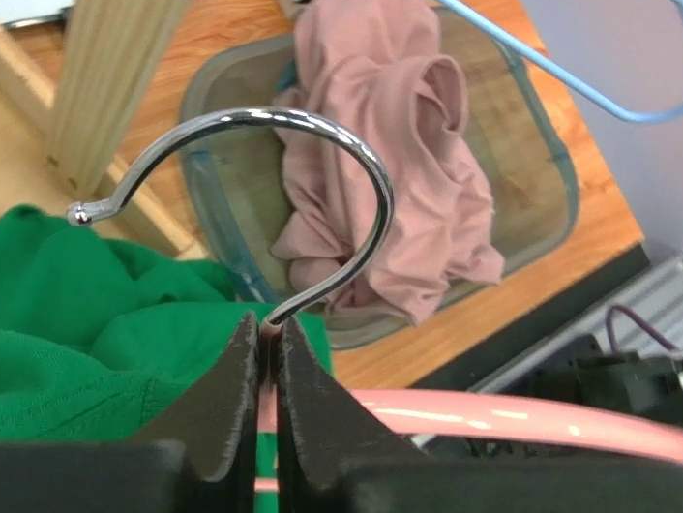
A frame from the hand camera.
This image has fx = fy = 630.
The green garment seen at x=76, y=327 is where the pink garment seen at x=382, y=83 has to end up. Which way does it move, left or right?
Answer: Left
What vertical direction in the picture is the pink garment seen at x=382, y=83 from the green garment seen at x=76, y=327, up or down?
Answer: Up
